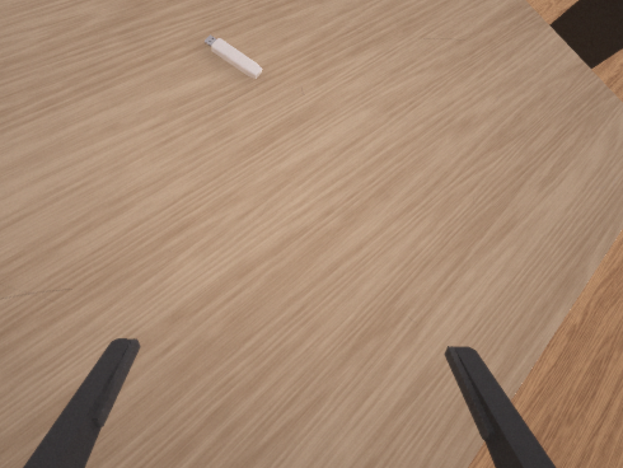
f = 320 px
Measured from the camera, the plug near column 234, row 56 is 22.4 cm away.
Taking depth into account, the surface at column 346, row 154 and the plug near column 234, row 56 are 10.9 cm apart.
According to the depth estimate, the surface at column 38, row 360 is 14.5 cm from the camera.
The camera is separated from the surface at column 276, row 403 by 17.8 cm.
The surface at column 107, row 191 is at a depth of 17.6 cm.
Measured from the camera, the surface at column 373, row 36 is 28.5 cm away.
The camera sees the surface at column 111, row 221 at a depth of 17.2 cm.
